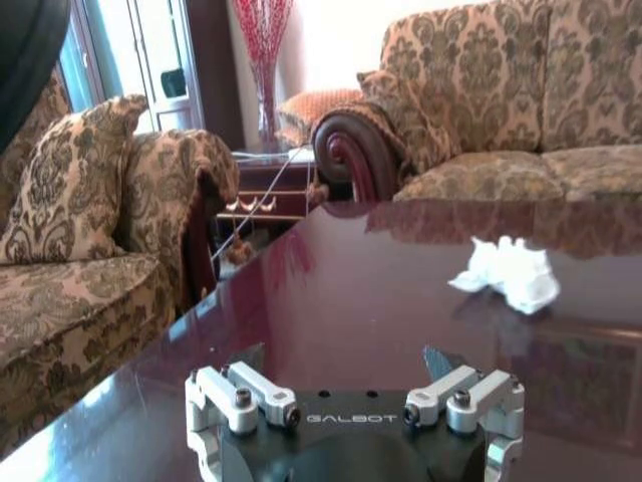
Can you see whether pixel (x=146, y=56) or pixel (x=248, y=304) is farther from the camera?
pixel (x=146, y=56)
what depth is pixel (x=235, y=47) at
2.32 meters
State how much farther from the camera pixel (x=306, y=52) is than pixel (x=573, y=322).
1.82 meters
camera to pixel (x=92, y=365) distance pls
0.65 meters
Depth to pixel (x=392, y=55), please.
1.61 meters
